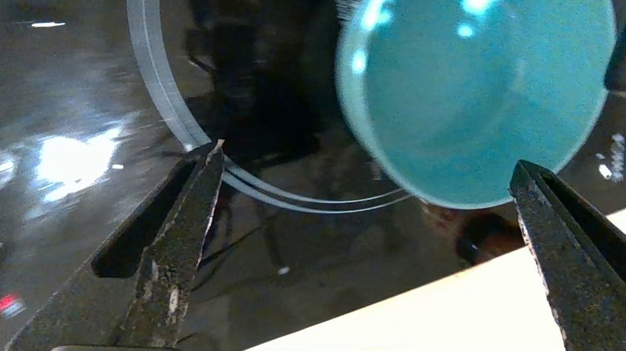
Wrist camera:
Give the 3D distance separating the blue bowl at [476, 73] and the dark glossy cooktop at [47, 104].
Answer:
Going straight from the blue bowl at [476, 73] to the dark glossy cooktop at [47, 104] covers 0.202 m.
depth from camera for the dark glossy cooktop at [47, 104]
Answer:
The camera's distance to the dark glossy cooktop at [47, 104] comes out to 0.183 m.
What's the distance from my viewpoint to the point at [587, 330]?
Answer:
In camera coordinates, the point at [587, 330] has a depth of 0.082 m.
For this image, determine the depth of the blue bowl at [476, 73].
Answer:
The camera sees the blue bowl at [476, 73] at a depth of 0.213 m.
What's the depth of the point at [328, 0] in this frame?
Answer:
From the lens, the point at [328, 0] is about 0.193 m away.
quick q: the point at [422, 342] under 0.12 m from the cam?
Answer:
Nope.
